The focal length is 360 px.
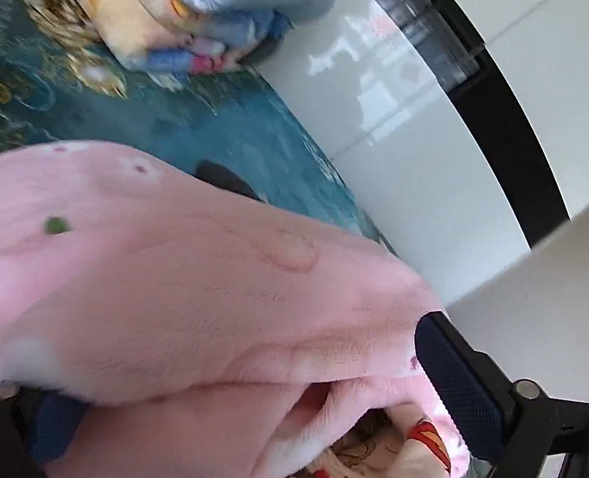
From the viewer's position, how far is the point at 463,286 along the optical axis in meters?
1.748

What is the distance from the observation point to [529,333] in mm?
2393

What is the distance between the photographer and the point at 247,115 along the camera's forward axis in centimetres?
86.9

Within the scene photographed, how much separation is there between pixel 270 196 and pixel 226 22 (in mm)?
353

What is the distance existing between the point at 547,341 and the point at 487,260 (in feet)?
4.329

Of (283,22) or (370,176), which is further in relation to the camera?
(370,176)

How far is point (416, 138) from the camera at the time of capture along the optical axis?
56.52 inches

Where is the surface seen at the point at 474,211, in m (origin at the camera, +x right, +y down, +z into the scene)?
(0.869, -0.117, 1.557)

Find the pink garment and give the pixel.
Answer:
(150, 289)

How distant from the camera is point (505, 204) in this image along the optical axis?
1.522m

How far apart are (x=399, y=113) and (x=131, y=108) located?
3.922 feet

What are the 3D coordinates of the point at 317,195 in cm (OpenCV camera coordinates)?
(6.2, -11.8, 96.1)

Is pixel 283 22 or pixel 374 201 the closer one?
pixel 283 22

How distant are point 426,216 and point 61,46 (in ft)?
5.101

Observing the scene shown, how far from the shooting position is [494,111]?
52.46 inches

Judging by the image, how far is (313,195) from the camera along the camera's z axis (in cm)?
93.1

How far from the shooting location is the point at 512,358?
92.56 inches

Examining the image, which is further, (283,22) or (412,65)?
(412,65)
